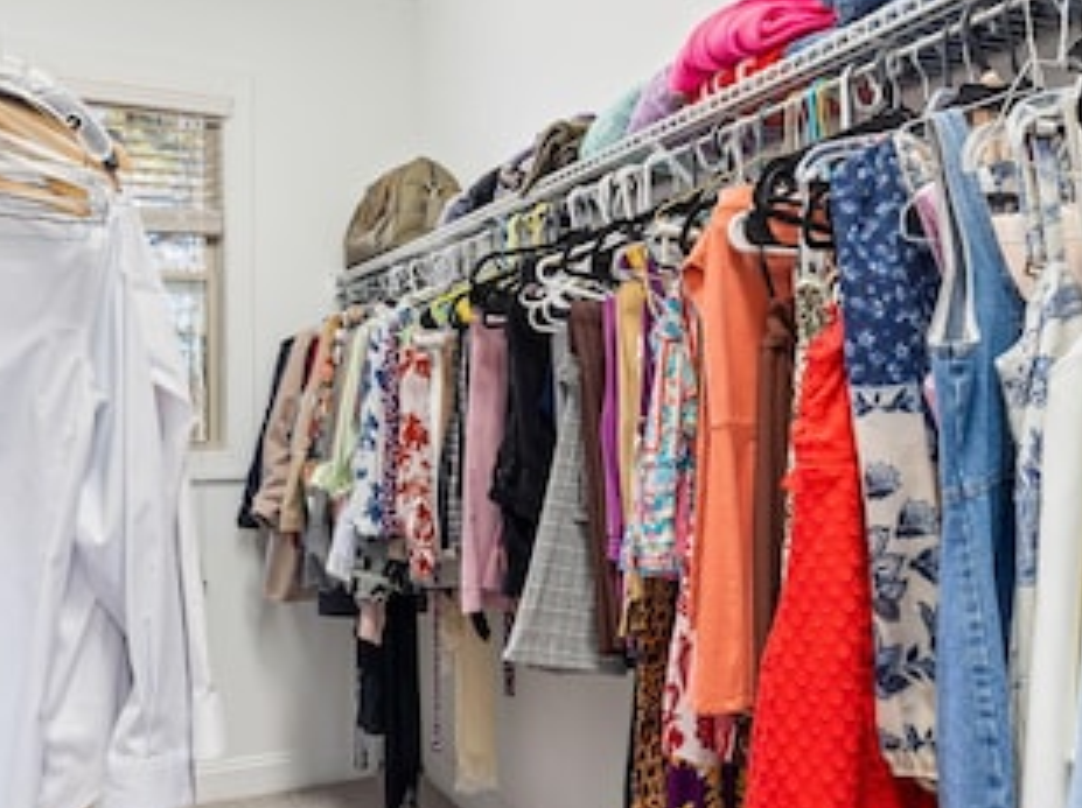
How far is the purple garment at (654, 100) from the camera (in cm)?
171.2
